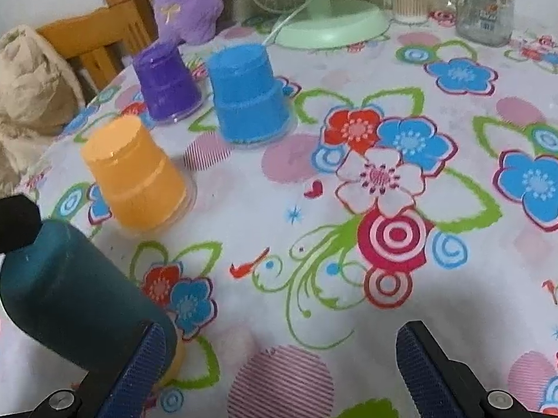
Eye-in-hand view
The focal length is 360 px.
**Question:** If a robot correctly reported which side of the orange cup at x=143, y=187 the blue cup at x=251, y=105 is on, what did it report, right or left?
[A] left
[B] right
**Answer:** [B]

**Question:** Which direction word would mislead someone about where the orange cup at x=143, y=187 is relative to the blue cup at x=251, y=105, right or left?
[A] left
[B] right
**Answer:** [B]

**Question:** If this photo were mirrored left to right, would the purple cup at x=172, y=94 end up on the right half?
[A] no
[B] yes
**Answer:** [B]

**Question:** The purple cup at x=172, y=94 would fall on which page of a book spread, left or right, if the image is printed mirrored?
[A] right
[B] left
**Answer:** [A]

